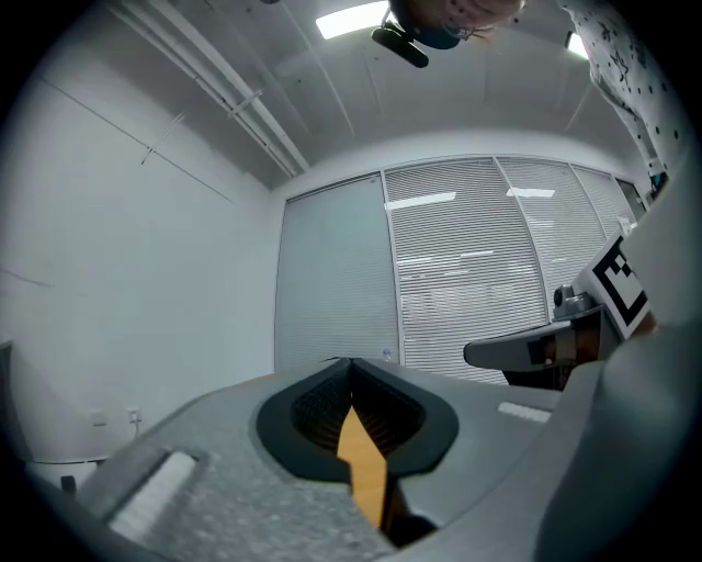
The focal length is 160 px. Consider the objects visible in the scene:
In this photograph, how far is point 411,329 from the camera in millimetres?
1046

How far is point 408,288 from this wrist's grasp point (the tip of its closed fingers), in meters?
1.083

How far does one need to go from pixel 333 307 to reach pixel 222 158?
186.2cm

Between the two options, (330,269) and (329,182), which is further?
(329,182)

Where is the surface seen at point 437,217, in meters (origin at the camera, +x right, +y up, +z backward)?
(0.676, 0.473, -1.154)

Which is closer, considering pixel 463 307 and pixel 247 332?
pixel 463 307

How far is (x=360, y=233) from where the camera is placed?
134.4 centimetres

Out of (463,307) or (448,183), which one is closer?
(463,307)

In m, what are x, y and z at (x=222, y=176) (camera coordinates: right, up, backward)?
(-1.248, 1.001, -1.214)

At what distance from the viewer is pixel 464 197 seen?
3.635 ft

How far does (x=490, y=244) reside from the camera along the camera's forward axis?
3.195ft

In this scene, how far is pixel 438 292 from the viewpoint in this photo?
1.042 meters

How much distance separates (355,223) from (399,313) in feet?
2.708

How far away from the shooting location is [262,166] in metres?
1.754

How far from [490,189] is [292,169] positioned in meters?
2.080

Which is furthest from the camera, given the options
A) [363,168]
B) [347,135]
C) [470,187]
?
[347,135]

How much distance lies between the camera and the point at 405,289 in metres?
1.122

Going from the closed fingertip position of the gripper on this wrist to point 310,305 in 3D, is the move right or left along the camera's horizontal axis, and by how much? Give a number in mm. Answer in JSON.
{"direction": "left", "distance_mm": 333}

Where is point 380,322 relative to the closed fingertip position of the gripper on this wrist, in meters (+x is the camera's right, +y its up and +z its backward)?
(0.203, -0.254, -1.021)

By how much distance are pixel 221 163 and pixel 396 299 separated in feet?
6.779

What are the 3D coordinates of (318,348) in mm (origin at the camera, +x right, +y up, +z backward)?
(-248, -552, -1231)

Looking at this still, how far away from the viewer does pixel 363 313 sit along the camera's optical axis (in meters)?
1.183

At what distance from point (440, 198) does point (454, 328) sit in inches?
40.09

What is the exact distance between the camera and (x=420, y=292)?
1083 mm

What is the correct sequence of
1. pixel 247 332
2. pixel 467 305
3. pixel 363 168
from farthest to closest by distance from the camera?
pixel 363 168 → pixel 247 332 → pixel 467 305

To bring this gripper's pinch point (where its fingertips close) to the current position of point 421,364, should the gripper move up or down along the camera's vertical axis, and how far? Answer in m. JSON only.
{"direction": "down", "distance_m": 0.520}

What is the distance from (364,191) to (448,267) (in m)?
0.993
